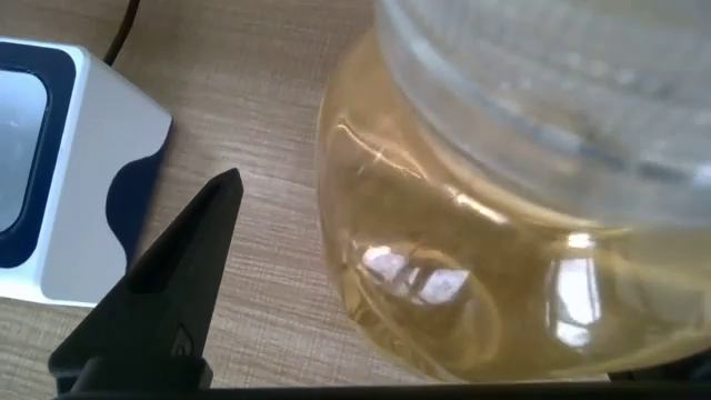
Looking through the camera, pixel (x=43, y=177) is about 13.4 centimeters away.
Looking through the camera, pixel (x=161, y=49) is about 22.1 centimeters away.
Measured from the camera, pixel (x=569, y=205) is 17.8 centimeters away.
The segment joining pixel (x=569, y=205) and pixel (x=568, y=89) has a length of 6.8 centimeters.
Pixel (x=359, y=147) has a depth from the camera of 19.1 centimeters.
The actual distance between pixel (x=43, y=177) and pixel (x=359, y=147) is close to 13.3 centimeters.
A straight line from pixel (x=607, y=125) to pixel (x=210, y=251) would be 20.4 centimeters long.
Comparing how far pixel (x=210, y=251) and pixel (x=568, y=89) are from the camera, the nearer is pixel (x=210, y=251).
